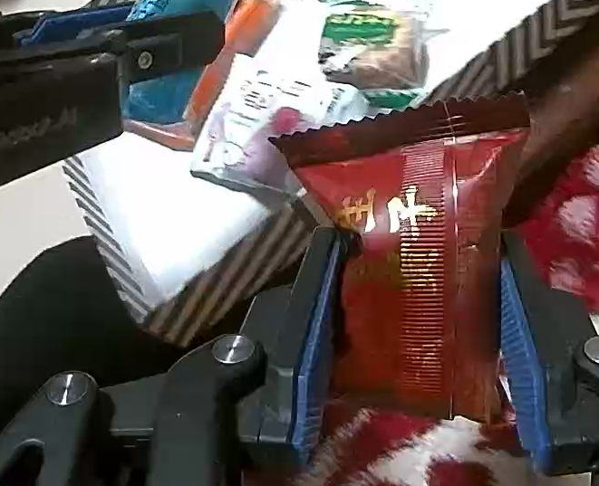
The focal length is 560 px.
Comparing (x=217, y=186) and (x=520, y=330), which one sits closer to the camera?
(x=520, y=330)

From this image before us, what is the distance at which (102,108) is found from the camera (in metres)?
0.113

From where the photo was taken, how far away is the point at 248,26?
0.289 m

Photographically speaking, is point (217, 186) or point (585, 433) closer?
point (585, 433)

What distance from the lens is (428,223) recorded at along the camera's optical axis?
10.1cm

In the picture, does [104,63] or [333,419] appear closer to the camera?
[104,63]

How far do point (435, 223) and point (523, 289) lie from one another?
0.80 inches

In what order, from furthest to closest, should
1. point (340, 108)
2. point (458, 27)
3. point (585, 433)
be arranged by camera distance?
point (458, 27) > point (340, 108) > point (585, 433)

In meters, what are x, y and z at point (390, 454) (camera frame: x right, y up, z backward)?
(0.032, -0.086, -0.212)

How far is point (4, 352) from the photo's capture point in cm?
24.5

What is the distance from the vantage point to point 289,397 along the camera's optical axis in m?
0.078

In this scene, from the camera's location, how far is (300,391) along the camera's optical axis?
79mm

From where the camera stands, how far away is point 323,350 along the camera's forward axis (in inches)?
3.58

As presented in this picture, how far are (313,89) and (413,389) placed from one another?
0.549 ft

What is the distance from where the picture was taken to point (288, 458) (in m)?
0.073

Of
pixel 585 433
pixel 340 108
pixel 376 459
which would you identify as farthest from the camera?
pixel 340 108

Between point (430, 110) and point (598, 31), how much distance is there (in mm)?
188

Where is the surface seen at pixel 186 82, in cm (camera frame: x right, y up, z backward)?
(-3.9, 5.2, -17.9)

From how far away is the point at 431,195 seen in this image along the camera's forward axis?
0.102m

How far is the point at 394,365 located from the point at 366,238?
0.025 m

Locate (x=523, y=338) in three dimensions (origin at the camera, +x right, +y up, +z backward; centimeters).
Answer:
(3.3, -1.6, -8.1)

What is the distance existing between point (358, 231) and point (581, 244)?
14.7 cm

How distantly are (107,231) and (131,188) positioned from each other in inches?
1.78
